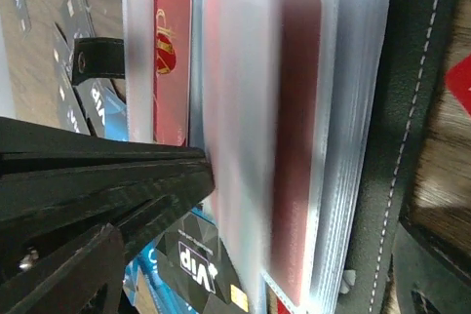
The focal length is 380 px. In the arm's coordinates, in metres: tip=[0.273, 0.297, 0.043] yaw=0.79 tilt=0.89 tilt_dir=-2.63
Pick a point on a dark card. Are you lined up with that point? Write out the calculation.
Dark card: pixel (19, 2)
Spot straight below the gripper: (291, 230)
Gap right in the picture ≈ -0.413 m
Gap up in the picture ≈ 0.078 m
Picture right, in the arm's axes = (cos(yaw), sin(yaw)) = (cos(0.79), sin(0.79)) = (0.704, 0.710)
Picture up, in the arm's axes = (-sin(yaw), cos(yaw)) = (-0.710, 0.704)
Move = gap right * picture right + gap up * picture up = -0.413 * (0.704, 0.710) + 0.078 * (-0.710, 0.704) = (-0.346, -0.238) m
New position = tip + move = (0.273, 0.297) + (-0.346, -0.238) = (-0.073, 0.059) m
Distance to move = sqrt((-0.346)^2 + (-0.238)^2) = 0.420 m
Lined up (within 0.02 m)? 0.420 >= 0.02, so no
